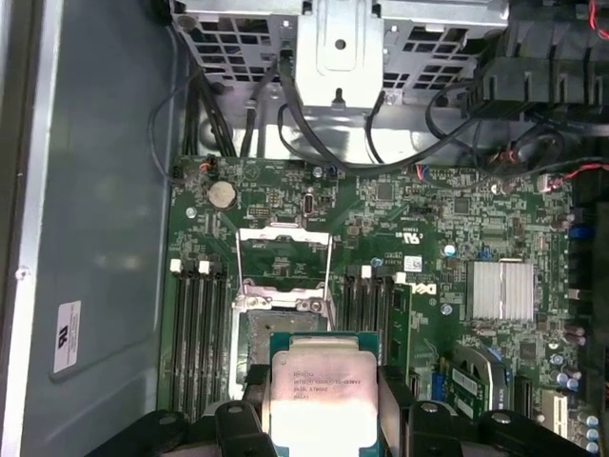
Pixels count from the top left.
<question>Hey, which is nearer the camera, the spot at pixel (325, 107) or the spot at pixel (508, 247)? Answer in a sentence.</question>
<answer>That would be the spot at pixel (325, 107).</answer>
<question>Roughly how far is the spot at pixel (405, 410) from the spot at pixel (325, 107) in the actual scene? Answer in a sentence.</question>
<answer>It comes to 0.157 meters.</answer>
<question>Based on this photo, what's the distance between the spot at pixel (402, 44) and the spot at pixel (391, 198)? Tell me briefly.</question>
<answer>Close to 0.105 meters.</answer>
